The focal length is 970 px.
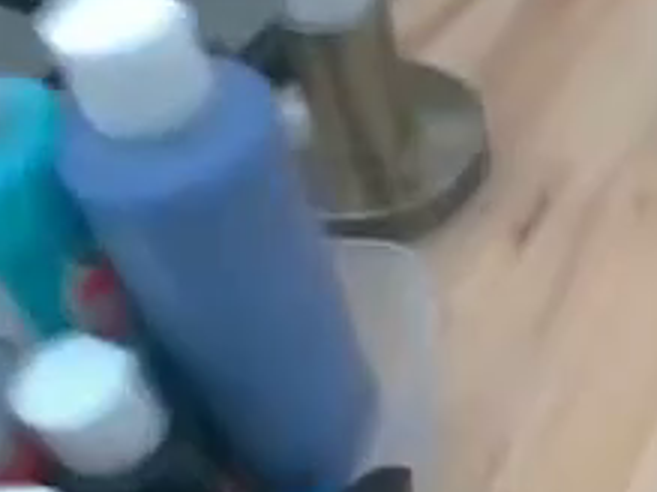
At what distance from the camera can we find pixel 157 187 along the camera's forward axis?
0.21m

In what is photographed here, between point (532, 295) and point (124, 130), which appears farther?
point (532, 295)

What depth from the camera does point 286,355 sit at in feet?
0.81

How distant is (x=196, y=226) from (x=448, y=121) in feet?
0.67

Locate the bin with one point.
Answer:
(385, 355)

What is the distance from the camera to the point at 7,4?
7.976 feet

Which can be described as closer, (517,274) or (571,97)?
(517,274)

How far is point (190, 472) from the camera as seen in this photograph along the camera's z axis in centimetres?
24.0

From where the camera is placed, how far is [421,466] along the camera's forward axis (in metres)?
0.31

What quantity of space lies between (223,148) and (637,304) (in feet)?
0.58

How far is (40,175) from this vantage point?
232 mm

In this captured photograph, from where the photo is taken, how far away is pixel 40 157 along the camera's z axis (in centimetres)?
23.2

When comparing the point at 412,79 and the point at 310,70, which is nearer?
the point at 310,70

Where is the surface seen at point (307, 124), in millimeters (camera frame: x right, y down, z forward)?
(-7, -49, 411)

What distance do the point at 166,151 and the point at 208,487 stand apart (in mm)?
85

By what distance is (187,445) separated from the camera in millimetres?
243

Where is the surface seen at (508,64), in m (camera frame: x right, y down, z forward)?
(0.082, -0.082, 0.444)

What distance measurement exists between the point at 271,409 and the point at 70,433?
51 millimetres
